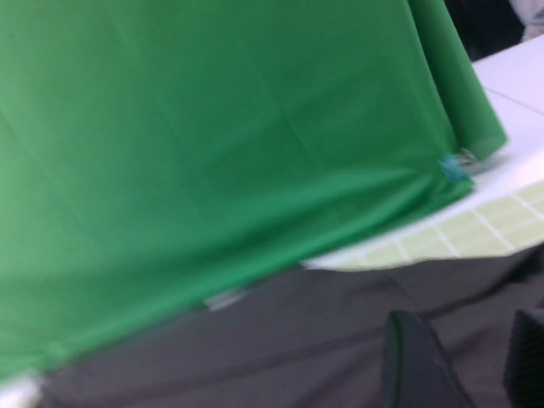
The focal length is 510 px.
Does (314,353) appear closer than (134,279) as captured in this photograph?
Yes

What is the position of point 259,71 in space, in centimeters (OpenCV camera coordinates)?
(-1.5, -16.8, 65.5)

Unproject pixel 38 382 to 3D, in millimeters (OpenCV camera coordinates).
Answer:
(-369, 283, 816)

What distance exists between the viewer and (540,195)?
591mm

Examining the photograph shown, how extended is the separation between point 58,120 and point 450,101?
0.515 meters

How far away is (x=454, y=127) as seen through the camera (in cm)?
68.5

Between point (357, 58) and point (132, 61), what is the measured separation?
0.926 feet

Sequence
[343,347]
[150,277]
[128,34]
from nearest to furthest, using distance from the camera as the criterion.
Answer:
[343,347], [128,34], [150,277]

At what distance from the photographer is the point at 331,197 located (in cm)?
69.7

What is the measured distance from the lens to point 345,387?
18.10 inches

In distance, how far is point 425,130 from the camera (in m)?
0.667

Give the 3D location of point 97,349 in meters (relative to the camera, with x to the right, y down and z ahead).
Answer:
(-0.277, 0.232, 0.822)

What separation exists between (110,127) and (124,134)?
0.067ft

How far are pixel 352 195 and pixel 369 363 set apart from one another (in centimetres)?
27.7

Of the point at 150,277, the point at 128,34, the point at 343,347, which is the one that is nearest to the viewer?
the point at 343,347

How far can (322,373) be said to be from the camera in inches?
19.57

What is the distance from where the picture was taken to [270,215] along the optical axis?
71.4cm

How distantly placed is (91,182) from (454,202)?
0.495 meters

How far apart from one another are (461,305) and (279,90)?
1.134 ft

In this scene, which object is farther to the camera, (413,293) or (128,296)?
(128,296)

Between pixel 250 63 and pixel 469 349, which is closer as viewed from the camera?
pixel 469 349

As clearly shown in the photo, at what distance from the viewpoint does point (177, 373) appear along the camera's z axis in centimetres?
63.7

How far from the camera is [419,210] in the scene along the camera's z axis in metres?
0.690
